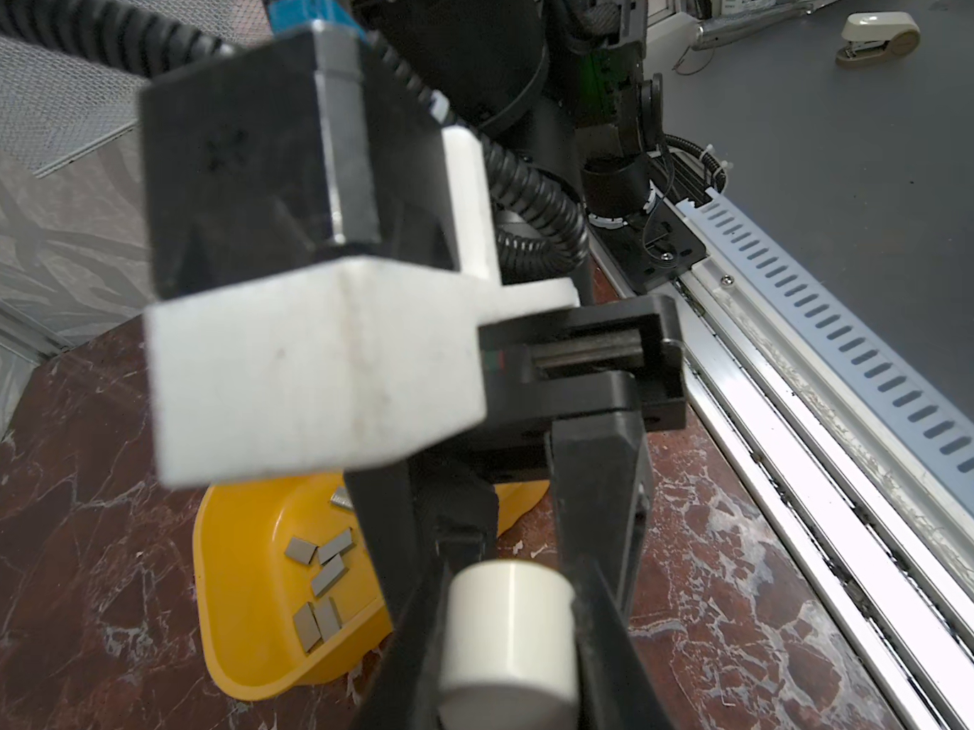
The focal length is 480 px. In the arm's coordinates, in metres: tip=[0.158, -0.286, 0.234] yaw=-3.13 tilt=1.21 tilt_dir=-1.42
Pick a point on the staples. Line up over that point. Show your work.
Staples: at (326, 578)
Going straight down, the gripper lands at: (512, 588)
Gap right in the image ≈ -0.215 m
Gap up in the image ≈ 0.068 m
Image right, in the arm's axes = (cos(yaw), sin(yaw)) = (cos(-3.13), sin(-3.13)) = (-1.000, -0.012)
Image up, in the arm's axes = (-sin(yaw), cos(yaw)) = (0.012, -1.000)
Move = gap right × image right + gap up × image up = -0.215 × (-1.000, -0.012) + 0.068 × (0.012, -1.000) = (0.216, -0.065) m
Target = tip + move = (0.158, -0.286) + (0.216, -0.065) = (0.374, -0.351) m
Length of the move = √(0.216² + (-0.065)²) = 0.226 m
Lined up to begin with (within 0.02 m)? 0.226 ≥ 0.02, so no
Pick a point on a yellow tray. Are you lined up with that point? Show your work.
Yellow tray: at (250, 616)
Going straight down, the gripper lands at: (512, 588)
Gap right in the image ≈ -0.248 m
Gap up in the image ≈ 0.044 m (as if seen from straight overhead; perspective puts the point's pixel below the landing spot)
Image right, in the arm's axes = (cos(yaw), sin(yaw)) = (cos(-3.13), sin(-3.13)) = (-1.000, -0.012)
Image up, in the arm's axes = (-sin(yaw), cos(yaw)) = (0.012, -1.000)
Move = gap right × image right + gap up × image up = -0.248 × (-1.000, -0.012) + 0.044 × (0.012, -1.000) = (0.249, -0.041) m
Target = tip + move = (0.158, -0.286) + (0.249, -0.041) = (0.407, -0.327) m
Length of the move = √(0.249² + (-0.041)²) = 0.252 m
Lined up (within 0.02 m)? 0.252 ≥ 0.02, so no
